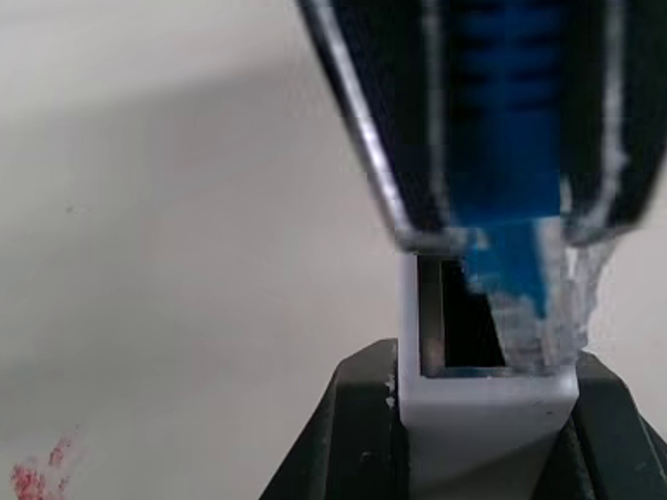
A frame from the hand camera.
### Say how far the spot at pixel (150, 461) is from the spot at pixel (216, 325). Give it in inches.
I'd say 0.9 inches.

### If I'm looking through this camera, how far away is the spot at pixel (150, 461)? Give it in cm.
Its depth is about 10.2 centimeters.

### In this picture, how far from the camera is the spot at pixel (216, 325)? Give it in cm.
That's 11.4 centimeters.

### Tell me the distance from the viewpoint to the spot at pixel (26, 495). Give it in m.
0.102 meters from the camera.

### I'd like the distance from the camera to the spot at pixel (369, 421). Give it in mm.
The spot at pixel (369, 421) sits about 69 millimeters away.

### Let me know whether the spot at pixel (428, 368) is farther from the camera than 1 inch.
yes

